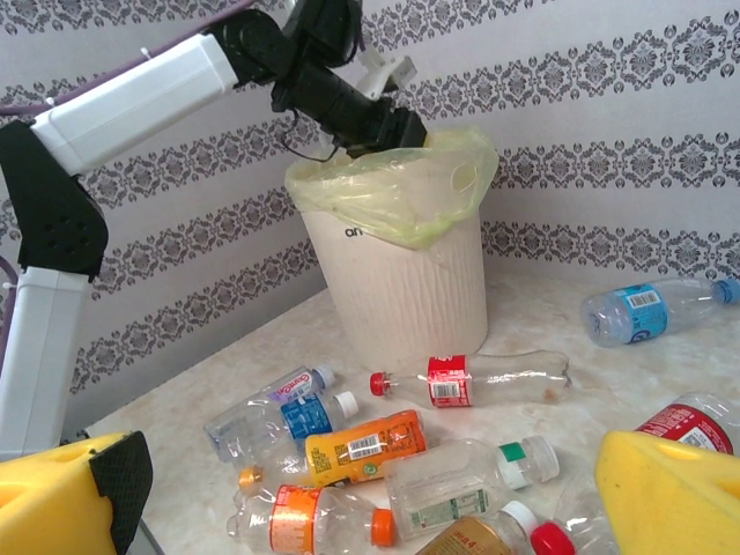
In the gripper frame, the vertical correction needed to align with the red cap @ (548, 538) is 25.7cm down.
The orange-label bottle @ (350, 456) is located 40.0cm from the end effector's fingertips.
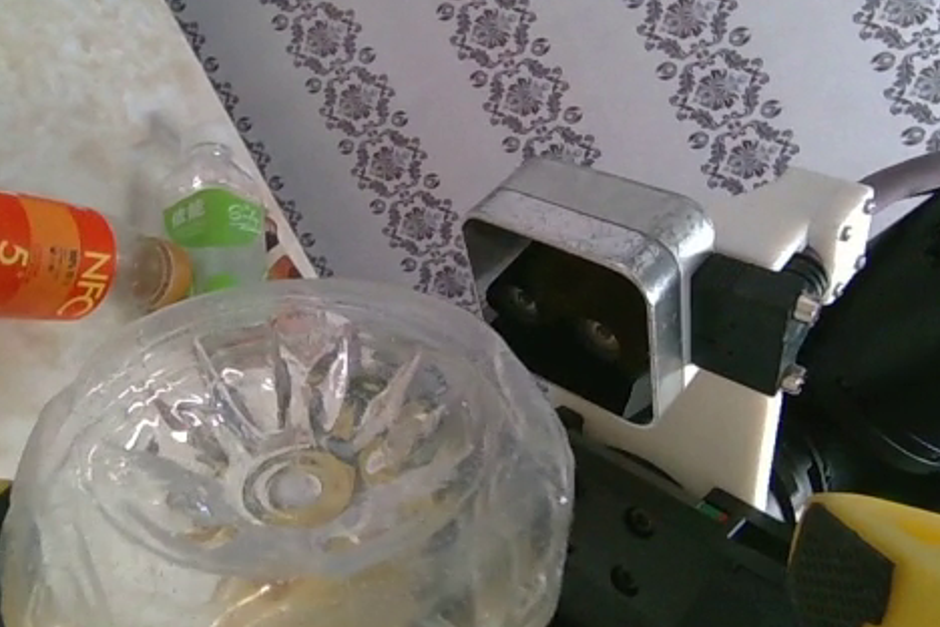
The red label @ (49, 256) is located 30.0cm from the end effector's fingertips.
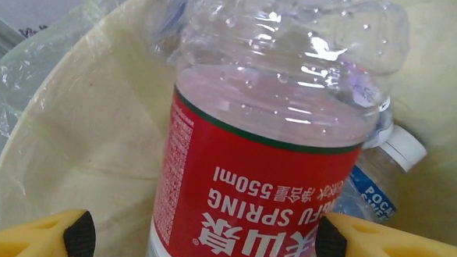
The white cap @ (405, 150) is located 18.8cm from the end effector's fingertips.
